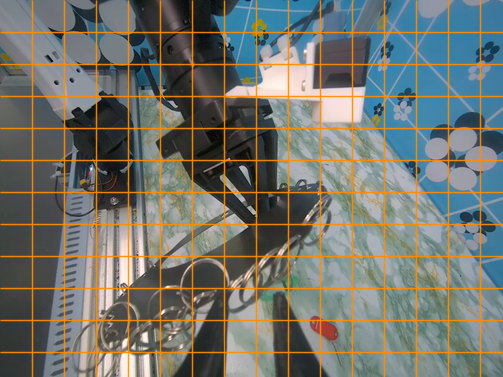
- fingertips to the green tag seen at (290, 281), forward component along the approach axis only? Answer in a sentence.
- For the fingertips to be even with the green tag seen at (290, 281), the arm must advance 8.4 inches.
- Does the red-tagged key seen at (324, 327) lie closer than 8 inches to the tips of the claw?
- Nope
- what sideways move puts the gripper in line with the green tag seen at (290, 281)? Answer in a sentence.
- Measured left/right from the fingertips, the green tag seen at (290, 281) sits 3.1 inches to the right.
